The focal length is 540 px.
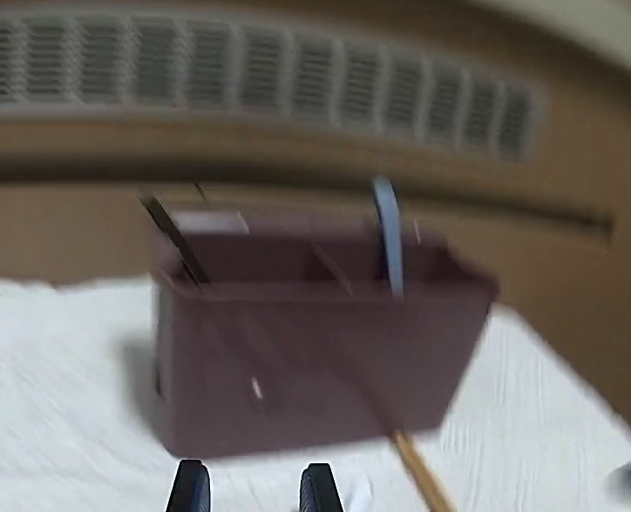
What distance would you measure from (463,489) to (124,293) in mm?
283

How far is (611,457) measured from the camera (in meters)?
0.333

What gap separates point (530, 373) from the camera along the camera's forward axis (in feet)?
1.393

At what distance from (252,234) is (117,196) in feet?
0.446

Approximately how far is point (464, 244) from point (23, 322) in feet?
1.245

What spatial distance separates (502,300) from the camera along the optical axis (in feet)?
1.740

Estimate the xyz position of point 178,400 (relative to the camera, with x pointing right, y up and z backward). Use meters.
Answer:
(-0.067, -0.071, -0.251)

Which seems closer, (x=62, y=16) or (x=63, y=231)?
(x=62, y=16)

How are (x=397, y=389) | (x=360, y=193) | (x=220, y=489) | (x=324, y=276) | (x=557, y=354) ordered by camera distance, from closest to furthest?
(x=220, y=489), (x=397, y=389), (x=324, y=276), (x=360, y=193), (x=557, y=354)

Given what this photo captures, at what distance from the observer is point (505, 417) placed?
1.173ft

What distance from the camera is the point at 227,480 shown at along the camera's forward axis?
0.259 m

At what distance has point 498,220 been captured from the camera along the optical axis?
19.36 inches

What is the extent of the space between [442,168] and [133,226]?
257 mm

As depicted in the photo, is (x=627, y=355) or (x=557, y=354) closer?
(x=557, y=354)

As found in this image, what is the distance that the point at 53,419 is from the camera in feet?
0.876

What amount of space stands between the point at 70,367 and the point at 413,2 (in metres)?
0.364

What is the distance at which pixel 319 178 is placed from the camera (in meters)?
0.424

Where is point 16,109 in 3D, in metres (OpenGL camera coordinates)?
(-0.202, 0.110, -0.323)

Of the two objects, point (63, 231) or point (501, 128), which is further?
point (501, 128)

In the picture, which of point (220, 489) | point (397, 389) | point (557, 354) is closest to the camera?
point (220, 489)

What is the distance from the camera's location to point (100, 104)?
1.125 ft

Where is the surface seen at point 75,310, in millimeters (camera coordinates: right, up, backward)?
(-177, -37, -367)

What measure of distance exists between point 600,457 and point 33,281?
1.478ft
